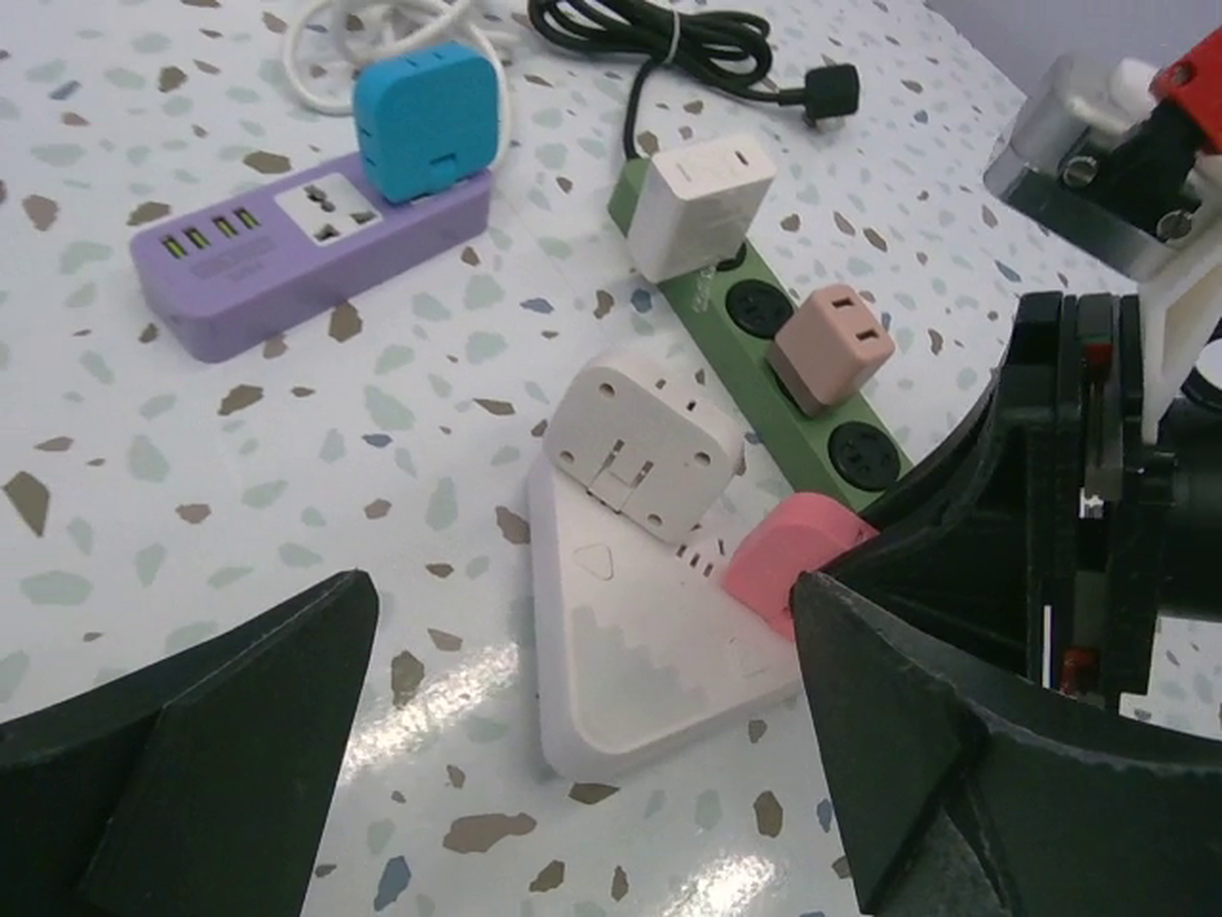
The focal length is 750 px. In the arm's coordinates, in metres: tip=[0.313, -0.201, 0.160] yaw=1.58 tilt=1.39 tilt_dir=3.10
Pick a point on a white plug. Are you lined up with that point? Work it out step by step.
White plug: at (638, 434)
Where the gripper would land if it went straight down: (496, 736)
Gap right in the image ≈ 0.032 m
Gap up in the image ≈ 0.086 m
Image right, in the arm's axes = (cos(yaw), sin(yaw)) = (cos(1.58), sin(1.58)) = (-0.009, 1.000)
Image up, in the arm's axes = (-sin(yaw), cos(yaw)) = (-1.000, -0.009)
Move = gap right * image right + gap up * image up = 0.032 * (-0.009, 1.000) + 0.086 * (-1.000, -0.009) = (-0.086, 0.031) m
Target = tip + move = (0.313, -0.201) + (-0.086, 0.031) = (0.227, -0.170) m
Distance to move = sqrt((-0.086)^2 + 0.031^2) = 0.091 m
Lined up (within 0.02 m)? 0.091 >= 0.02, so no
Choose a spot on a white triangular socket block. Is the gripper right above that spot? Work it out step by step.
White triangular socket block: at (655, 660)
Where the gripper would land if it went straight down: (496, 736)
Gap right in the image ≈ 0.048 m
Gap up in the image ≈ 0.020 m
Image right, in the arm's axes = (cos(yaw), sin(yaw)) = (cos(1.58), sin(1.58)) = (-0.009, 1.000)
Image up, in the arm's axes = (-sin(yaw), cos(yaw)) = (-1.000, -0.009)
Move = gap right * image right + gap up * image up = 0.048 * (-0.009, 1.000) + 0.020 * (-1.000, -0.009) = (-0.020, 0.048) m
Target = tip + move = (0.313, -0.201) + (-0.020, 0.048) = (0.293, -0.153) m
Distance to move = sqrt((-0.020)^2 + 0.048^2) = 0.052 m
Lined up (within 0.02 m)? 0.052 >= 0.02, so no
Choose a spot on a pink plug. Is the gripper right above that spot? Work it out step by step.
Pink plug: at (808, 530)
Where the gripper would land if it went straight down: (496, 736)
Gap right in the image ≈ 0.086 m
Gap up in the image ≈ 0.051 m
Image right, in the arm's axes = (cos(yaw), sin(yaw)) = (cos(1.58), sin(1.58)) = (-0.009, 1.000)
Image up, in the arm's axes = (-sin(yaw), cos(yaw)) = (-1.000, -0.009)
Move = gap right * image right + gap up * image up = 0.086 * (-0.009, 1.000) + 0.051 * (-1.000, -0.009) = (-0.052, 0.086) m
Target = tip + move = (0.313, -0.201) + (-0.052, 0.086) = (0.261, -0.115) m
Distance to move = sqrt((-0.052)^2 + 0.086^2) = 0.100 m
Lined up (within 0.02 m)? 0.100 >= 0.02, so no
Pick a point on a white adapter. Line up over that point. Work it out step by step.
White adapter: at (701, 195)
Where the gripper would land if it went straight down: (496, 736)
Gap right in the image ≈ 0.059 m
Gap up in the image ≈ 0.205 m
Image right, in the arm's axes = (cos(yaw), sin(yaw)) = (cos(1.58), sin(1.58)) = (-0.009, 1.000)
Image up, in the arm's axes = (-sin(yaw), cos(yaw)) = (-1.000, -0.009)
Move = gap right * image right + gap up * image up = 0.059 * (-0.009, 1.000) + 0.205 * (-1.000, -0.009) = (-0.206, 0.057) m
Target = tip + move = (0.313, -0.201) + (-0.206, 0.057) = (0.107, -0.144) m
Distance to move = sqrt((-0.206)^2 + 0.057^2) = 0.214 m
Lined up before the move (within 0.02 m)? 0.214 >= 0.02, so no
